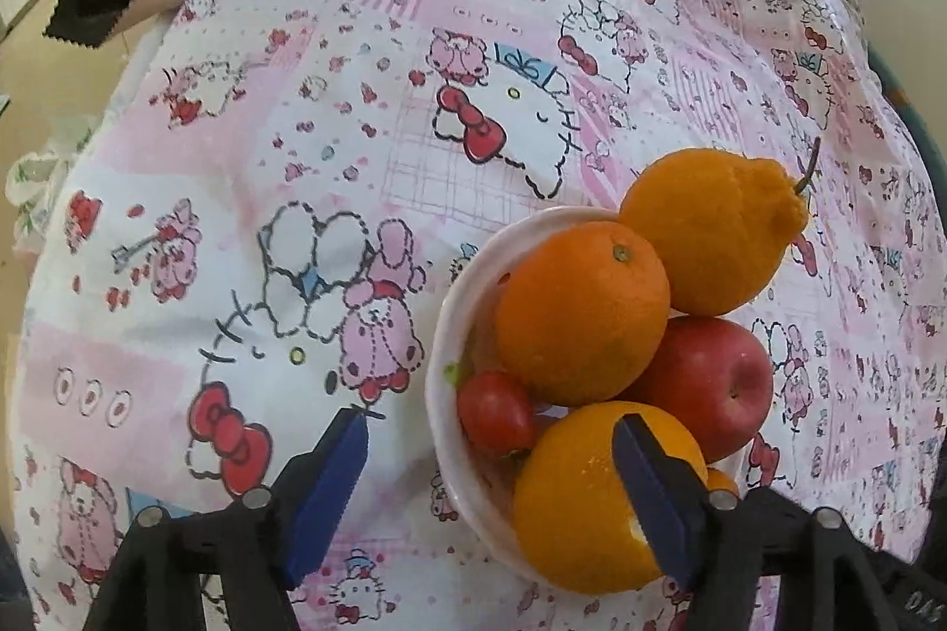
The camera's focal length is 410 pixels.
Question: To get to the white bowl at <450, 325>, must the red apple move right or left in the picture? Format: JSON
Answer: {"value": "left"}

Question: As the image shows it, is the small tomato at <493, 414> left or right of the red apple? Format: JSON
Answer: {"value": "left"}

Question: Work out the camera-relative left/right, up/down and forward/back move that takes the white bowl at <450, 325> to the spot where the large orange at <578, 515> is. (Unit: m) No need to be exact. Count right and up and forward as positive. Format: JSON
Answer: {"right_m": 0.05, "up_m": -0.06, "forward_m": -0.05}

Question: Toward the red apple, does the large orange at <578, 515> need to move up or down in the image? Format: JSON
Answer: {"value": "up"}

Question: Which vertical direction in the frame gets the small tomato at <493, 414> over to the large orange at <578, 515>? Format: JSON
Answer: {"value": "down"}

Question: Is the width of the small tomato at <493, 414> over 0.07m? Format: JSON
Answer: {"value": false}

